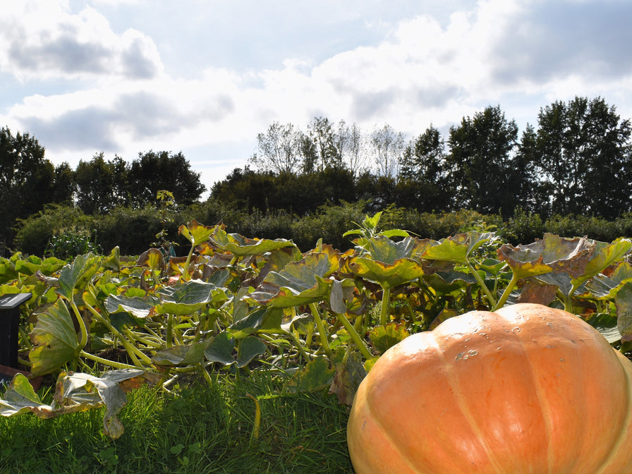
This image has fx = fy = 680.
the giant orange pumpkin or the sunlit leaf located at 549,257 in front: The giant orange pumpkin
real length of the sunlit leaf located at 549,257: 31 cm
